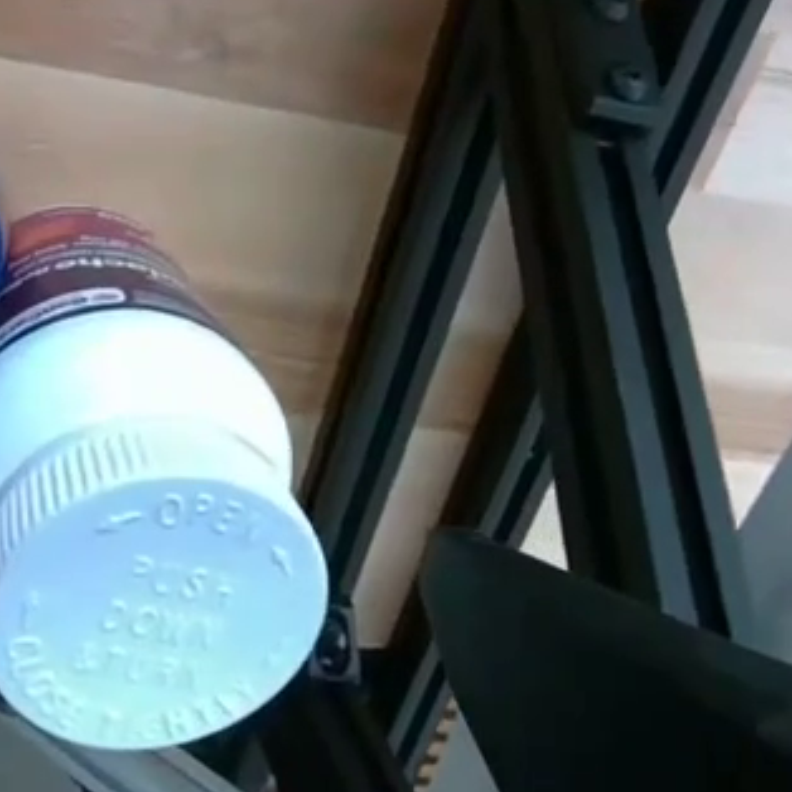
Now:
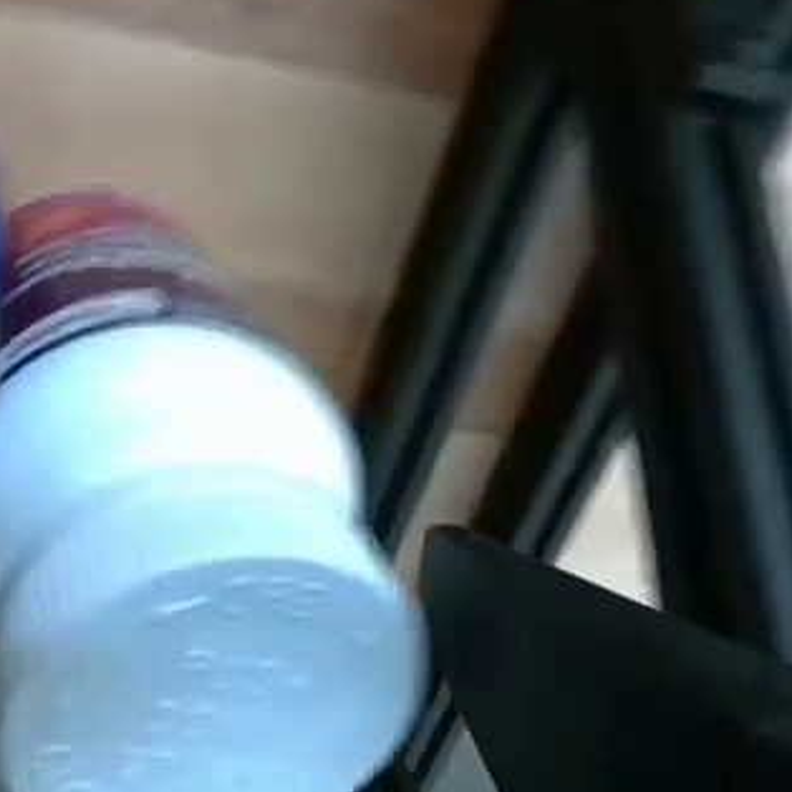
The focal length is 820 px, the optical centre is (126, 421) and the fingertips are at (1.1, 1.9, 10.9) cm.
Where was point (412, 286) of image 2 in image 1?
[373, 293]
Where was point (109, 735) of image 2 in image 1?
[70, 629]
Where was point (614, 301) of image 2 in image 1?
[535, 302]
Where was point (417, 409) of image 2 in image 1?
[382, 407]
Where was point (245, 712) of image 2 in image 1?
[184, 613]
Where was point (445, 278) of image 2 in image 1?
[402, 286]
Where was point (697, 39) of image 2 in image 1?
[584, 75]
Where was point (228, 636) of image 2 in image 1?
[165, 545]
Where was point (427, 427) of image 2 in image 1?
[393, 424]
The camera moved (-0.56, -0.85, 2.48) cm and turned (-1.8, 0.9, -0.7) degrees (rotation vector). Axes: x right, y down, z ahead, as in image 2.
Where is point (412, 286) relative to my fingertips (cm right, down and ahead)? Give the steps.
Match in image 1: (373, 293)
Lens distortion: small
With the camera's turn undone = (373, 293) rotated by (1.8, -0.9, 0.7) degrees = (362, 270)
Disparity in x = 362 - 412 = -50 px
Pixels from centre = 362 - 126 = 236 px
Depth = (focal length * move right - pixels from centre * move ahead) / disparity = (820 * (-0.56) - 236 * 2.48) / (-50) = (-459.2 - 585.28) / (-50) = -1044.48 / (-50) = 20.9 cm
Right of the camera = (x - centre x) * depth / focal length = (412 - 126) * 20.9 / 820 = 7.3 cm
Down from the camera = (y - centre y) * depth / focal length = (286 - 421) * 20.9 / 820 = -3.4 cm
From the fingertips = (right, down, depth) - fingertips = (7.3, -3.4, 20.9) - (1.1, 1.9, 10.9) = (6.2, -5.3, 10.0) cm
Between the fingers? no
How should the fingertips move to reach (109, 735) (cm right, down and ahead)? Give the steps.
Match in image 1: (70, 629)
Lens distortion: small
With the camera's turn undone = (70, 629) rotated by (1.8, -0.9, 0.7) degrees = (55, 601)
Disparity in y = 601 - 735 = -134 px
Pixels from centre = 601 - 421 = 180 px
Depth = (focal length * move down - pixels from centre * move ahead) / disparity = (820 * (-0.85) - 180 * 2.48) / (-134) = (-697 - 446.4) / (-134) = -1143.4 / (-134) = 8.5 cm
Right of the camera = (x - centre x) * depth / focal length = (109 - 126) * 8.5 / 820 = -0.2 cm
Down from the camera = (y - centre y) * depth / focal length = (735 - 421) * 8.5 / 820 = 3.3 cm
From the fingertips = (right, down, depth) - fingertips = (-0.2, 3.3, 8.5) - (1.1, 1.9, 10.9) = (-1.3, 1.4, -2.4) cm
Between the fingers? maybe
